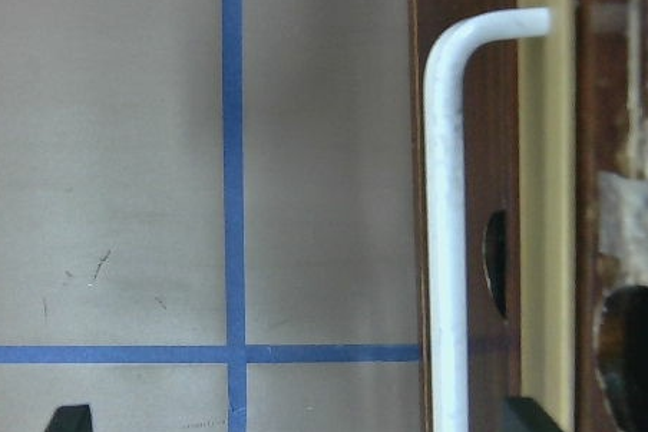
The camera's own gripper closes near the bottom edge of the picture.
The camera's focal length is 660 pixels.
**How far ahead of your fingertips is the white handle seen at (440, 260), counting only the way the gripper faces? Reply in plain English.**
4 centimeters along the approach axis.

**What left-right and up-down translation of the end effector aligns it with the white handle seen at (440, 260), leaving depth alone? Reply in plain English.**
Translate 5 centimeters to the right and 3 centimeters up.

